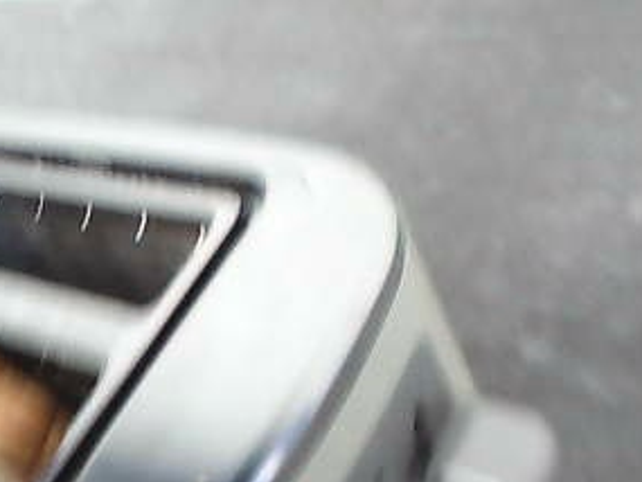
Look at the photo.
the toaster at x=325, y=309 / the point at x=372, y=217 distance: 3.1 cm.
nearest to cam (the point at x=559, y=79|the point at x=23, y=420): The point at x=23, y=420.
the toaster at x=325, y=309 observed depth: 24.2 cm.
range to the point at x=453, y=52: 60.3 cm.
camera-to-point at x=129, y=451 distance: 23.0 cm.
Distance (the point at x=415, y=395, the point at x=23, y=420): 9.9 cm.
